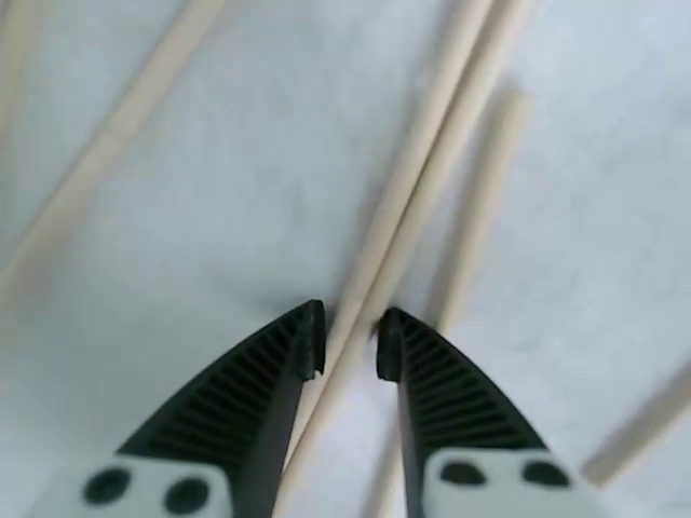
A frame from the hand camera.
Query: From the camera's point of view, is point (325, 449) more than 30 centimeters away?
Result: No
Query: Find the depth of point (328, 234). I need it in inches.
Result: 4.6 inches
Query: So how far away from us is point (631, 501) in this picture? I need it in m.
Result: 0.139 meters
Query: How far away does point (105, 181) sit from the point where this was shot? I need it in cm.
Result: 11.4 centimeters
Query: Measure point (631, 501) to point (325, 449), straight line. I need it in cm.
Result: 8.9 centimeters
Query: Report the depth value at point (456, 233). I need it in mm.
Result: 116 millimeters
